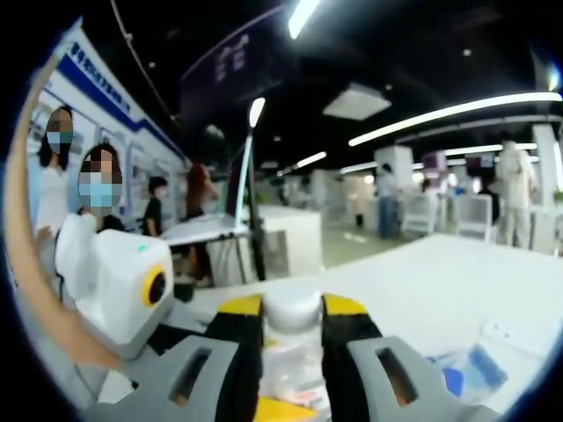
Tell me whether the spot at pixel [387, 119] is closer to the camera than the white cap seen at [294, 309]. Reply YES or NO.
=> NO
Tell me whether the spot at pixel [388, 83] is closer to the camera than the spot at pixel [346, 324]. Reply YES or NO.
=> NO
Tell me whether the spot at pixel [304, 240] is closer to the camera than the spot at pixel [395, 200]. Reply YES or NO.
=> YES
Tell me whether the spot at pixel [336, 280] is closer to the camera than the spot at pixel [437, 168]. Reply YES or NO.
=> YES
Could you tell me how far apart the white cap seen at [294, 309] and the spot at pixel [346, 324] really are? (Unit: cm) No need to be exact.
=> 3 cm
